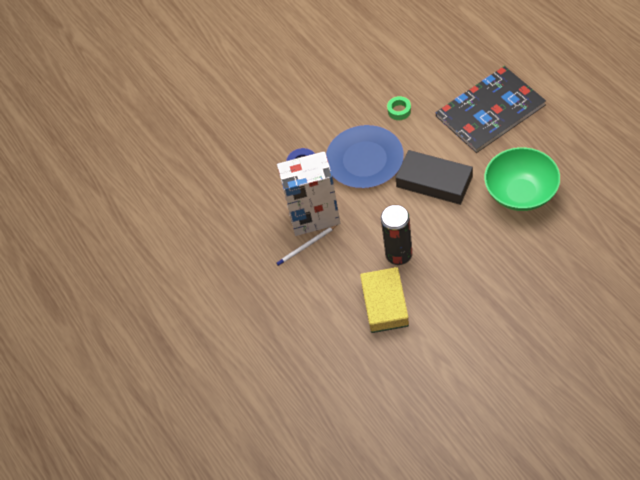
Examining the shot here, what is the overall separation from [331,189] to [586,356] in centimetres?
55.9

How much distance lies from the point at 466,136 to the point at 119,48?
0.83m

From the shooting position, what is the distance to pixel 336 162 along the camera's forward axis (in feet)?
7.52

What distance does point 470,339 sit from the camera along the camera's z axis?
2.05 m

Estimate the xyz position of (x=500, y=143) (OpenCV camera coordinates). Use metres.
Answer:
(0.368, -0.197, 2.283)

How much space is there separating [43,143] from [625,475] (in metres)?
1.38

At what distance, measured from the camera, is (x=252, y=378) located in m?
2.06

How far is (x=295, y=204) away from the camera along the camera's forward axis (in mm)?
2131

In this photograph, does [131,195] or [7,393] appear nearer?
[7,393]

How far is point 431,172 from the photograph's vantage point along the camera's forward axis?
2220mm

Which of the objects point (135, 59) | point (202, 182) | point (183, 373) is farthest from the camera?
point (135, 59)

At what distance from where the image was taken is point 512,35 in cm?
243.7

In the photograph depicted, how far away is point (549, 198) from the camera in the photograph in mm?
2137

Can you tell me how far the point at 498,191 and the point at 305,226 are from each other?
1.268 ft

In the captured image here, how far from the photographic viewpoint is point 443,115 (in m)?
2.32

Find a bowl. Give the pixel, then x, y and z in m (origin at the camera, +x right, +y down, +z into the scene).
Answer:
(522, 179), at (0.402, -0.120, 2.223)

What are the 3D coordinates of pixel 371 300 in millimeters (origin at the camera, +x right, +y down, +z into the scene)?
(95, 112, 2077)
